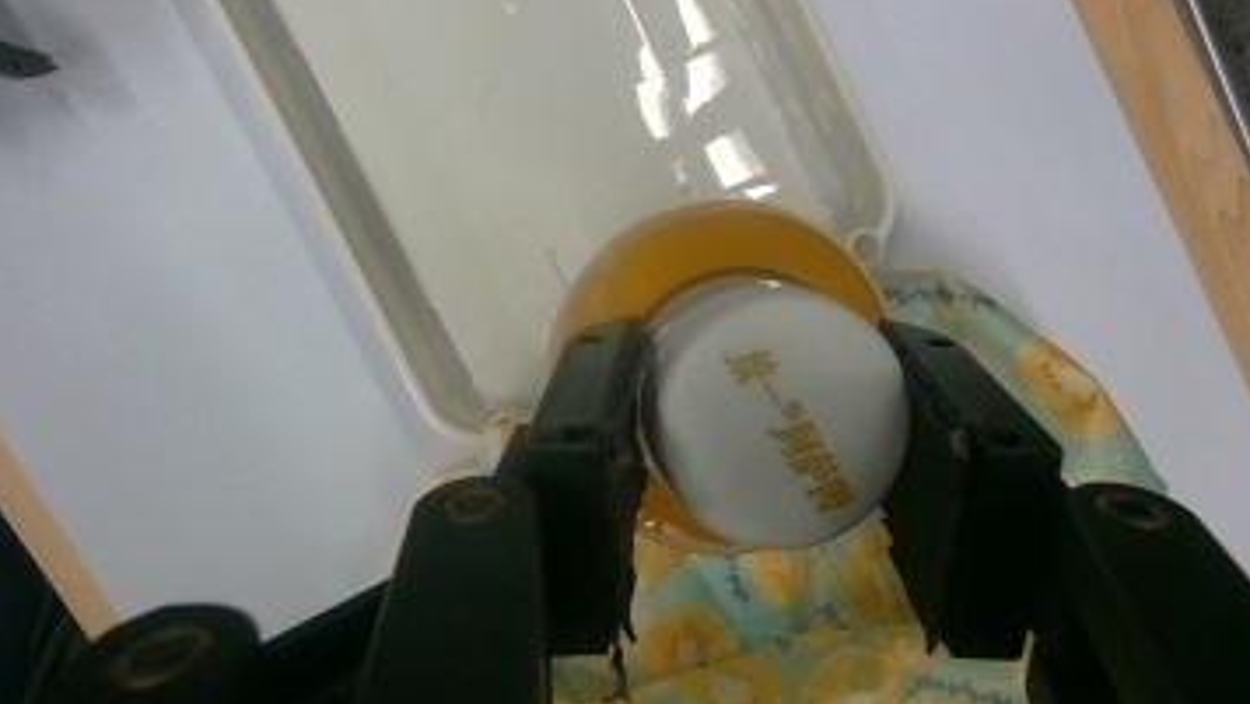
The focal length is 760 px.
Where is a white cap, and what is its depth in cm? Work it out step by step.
Location: (779, 404)
Endpoints: (764, 548), (790, 283)
Apparent size = √((790 − 764)² + (548 − 283)²) = 266 px
Real size ≈ 3.2 cm
Depth = focal length × real size / apparent size = 760 × 3.2 / 266 = 9.1 cm
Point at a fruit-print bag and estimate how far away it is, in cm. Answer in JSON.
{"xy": [782, 674], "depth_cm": 30.0}
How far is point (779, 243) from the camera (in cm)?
13.8
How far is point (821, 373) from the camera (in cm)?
9.2
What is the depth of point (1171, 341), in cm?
38.0
